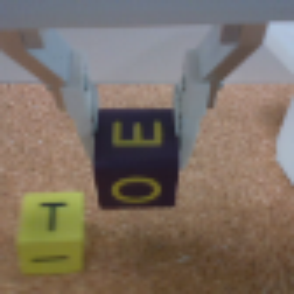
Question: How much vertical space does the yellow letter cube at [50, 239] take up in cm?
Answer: about 3.5 centimetres

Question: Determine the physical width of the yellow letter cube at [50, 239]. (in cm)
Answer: about 3.3 centimetres

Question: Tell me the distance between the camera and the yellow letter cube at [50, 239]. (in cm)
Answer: about 20.1 centimetres

